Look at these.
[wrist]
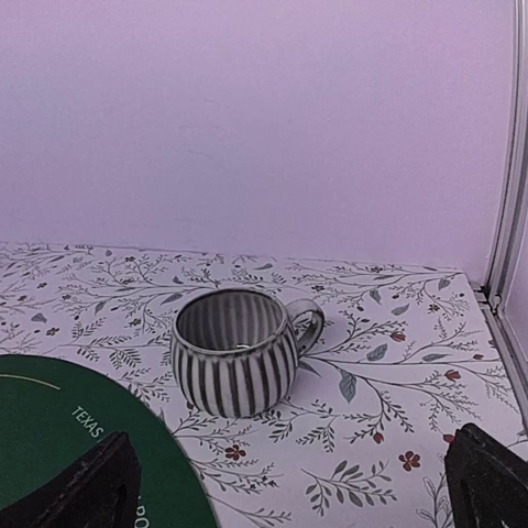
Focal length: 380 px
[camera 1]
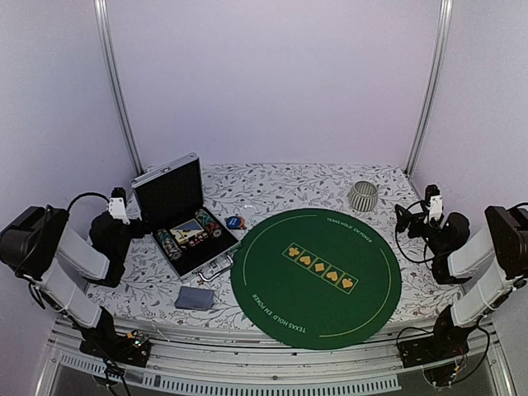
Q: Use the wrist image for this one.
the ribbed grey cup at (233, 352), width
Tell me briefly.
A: A gripper closing on the ribbed grey cup at (233, 352) needs an opening of about 0.093m.
